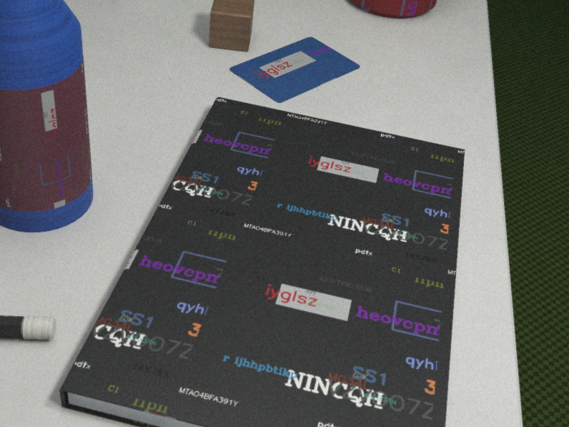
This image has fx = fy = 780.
* **pixel <293, 266> depth estimate:** 39.9 centimeters.
* **the cube @ <231, 24> depth estimate:** 56.6 centimeters.
* **the card @ <294, 69> depth estimate:** 56.9 centimeters.
